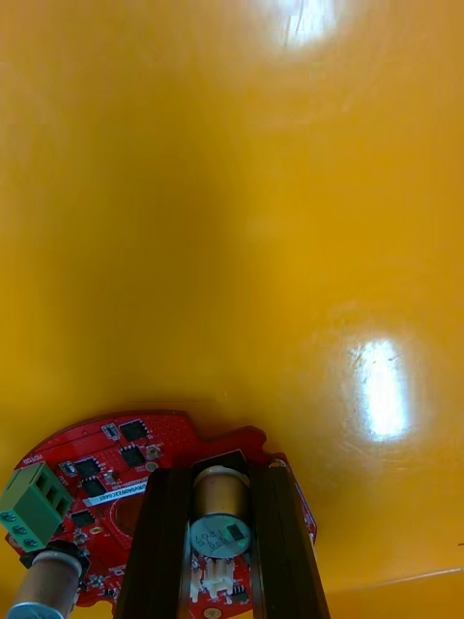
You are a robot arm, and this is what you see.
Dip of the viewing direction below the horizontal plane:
60°
